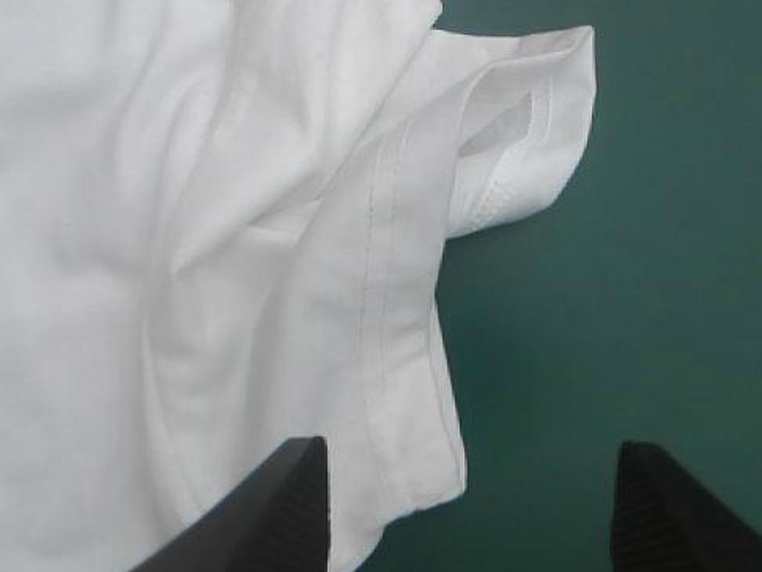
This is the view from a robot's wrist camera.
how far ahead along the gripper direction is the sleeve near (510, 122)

14.3 centimeters.

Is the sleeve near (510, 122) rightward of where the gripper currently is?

Yes.

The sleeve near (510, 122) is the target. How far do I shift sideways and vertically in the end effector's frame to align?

Right by 1.3 centimeters and up by 3.7 centimeters.

